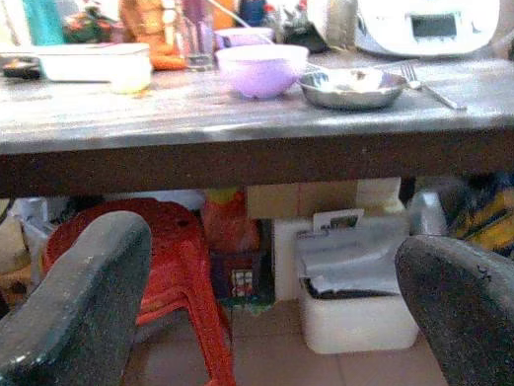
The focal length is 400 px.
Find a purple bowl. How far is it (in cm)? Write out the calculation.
Pixel: (261, 68)
Endpoints: (219, 71), (304, 71)
Apparent size = 304 - 219 = 85 px
Real size ≈ 12.5 cm
Depth = focal length × real size / apparent size = 400 × 12.5 / 85 = 58.8 cm
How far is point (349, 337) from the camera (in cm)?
103.3
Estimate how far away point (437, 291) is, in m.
0.088
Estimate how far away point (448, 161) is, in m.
0.547
